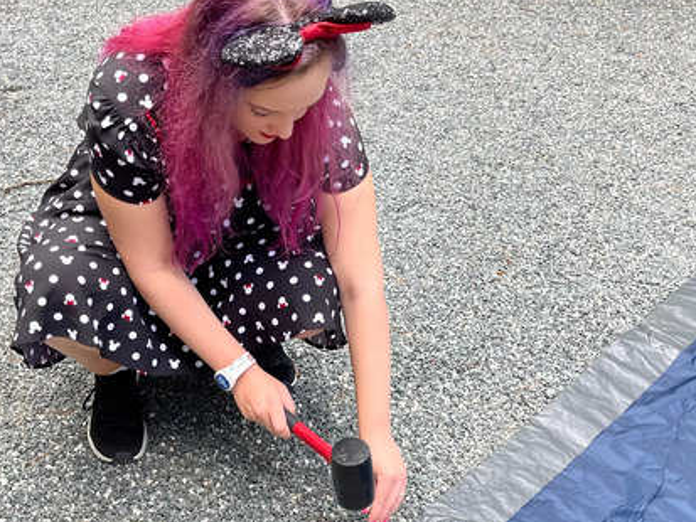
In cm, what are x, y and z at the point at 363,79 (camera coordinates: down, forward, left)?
(-58, 304, -5)

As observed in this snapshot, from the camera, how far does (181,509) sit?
56.9 inches

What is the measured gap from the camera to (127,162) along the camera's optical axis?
48.4 inches

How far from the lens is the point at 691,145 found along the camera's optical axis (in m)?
2.58

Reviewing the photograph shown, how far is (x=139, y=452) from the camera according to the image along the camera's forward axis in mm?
1534

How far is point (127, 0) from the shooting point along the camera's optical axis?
12.2ft

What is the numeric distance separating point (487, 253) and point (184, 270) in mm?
942

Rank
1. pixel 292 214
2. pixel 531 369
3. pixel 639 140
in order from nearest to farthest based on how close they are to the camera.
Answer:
pixel 292 214 < pixel 531 369 < pixel 639 140

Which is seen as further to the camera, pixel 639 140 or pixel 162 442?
pixel 639 140

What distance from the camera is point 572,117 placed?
276 centimetres

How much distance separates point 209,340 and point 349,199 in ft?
0.94

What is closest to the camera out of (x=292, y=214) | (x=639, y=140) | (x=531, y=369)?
(x=292, y=214)

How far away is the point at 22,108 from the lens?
2839 millimetres

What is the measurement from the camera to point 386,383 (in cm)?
131

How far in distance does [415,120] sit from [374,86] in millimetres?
279

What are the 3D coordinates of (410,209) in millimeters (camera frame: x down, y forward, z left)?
(-125, 2313, -152)

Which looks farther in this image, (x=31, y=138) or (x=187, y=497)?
(x=31, y=138)

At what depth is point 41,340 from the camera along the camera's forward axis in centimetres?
135

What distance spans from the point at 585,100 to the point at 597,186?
1.83 feet

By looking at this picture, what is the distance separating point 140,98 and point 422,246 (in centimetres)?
105

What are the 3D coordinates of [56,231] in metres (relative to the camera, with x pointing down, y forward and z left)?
(-0.04, 1.39, 0.44)

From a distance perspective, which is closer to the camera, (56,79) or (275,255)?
(275,255)

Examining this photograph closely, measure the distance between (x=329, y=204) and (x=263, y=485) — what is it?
0.48 metres
